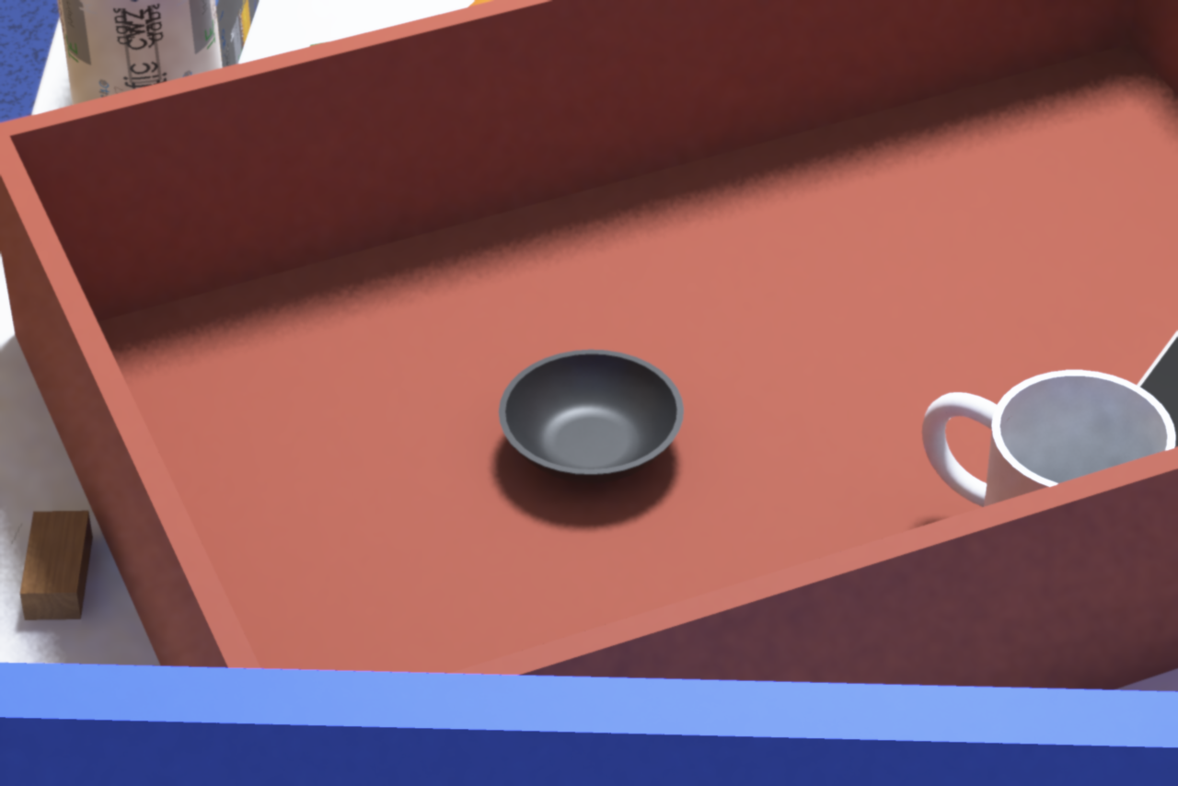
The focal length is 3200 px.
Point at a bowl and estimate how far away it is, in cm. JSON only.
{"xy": [591, 414], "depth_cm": 143.7}
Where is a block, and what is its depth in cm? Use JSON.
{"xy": [56, 565], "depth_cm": 135.5}
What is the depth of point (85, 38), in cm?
150.9
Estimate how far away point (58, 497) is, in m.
1.410
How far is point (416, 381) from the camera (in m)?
1.460
